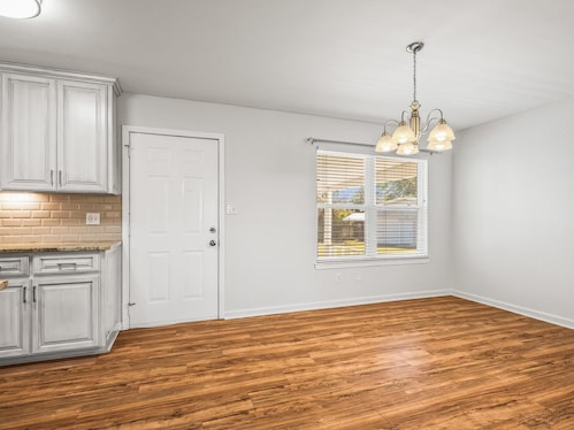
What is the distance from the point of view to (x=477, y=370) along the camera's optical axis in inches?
99.6

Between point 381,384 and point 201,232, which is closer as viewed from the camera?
point 381,384

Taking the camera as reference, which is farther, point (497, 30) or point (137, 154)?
point (137, 154)

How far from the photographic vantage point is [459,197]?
16.1 feet

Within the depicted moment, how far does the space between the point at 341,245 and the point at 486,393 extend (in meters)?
2.43

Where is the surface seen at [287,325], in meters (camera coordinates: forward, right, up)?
(3.52, -0.01, -1.23)

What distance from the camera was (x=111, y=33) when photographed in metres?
2.32

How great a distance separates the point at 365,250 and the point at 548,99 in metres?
2.70

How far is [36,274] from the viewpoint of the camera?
8.31 feet

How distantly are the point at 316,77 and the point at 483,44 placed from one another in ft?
4.47

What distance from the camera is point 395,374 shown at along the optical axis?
8.05 feet

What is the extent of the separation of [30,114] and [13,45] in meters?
0.57

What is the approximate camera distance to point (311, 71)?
298cm

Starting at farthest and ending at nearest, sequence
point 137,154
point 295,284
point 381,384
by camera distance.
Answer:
1. point 295,284
2. point 137,154
3. point 381,384

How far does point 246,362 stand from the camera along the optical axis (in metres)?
2.62

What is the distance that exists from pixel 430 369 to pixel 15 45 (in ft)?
13.6

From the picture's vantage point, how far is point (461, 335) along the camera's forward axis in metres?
3.28

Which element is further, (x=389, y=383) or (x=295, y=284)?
(x=295, y=284)

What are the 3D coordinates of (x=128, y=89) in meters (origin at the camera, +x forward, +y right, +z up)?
(3.31, -1.68, 1.33)

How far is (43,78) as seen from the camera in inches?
110

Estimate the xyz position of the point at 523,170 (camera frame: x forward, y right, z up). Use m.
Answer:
(4.08, 2.96, 0.55)

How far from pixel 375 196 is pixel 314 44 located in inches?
102

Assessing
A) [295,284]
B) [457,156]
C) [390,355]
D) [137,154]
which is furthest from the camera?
[457,156]
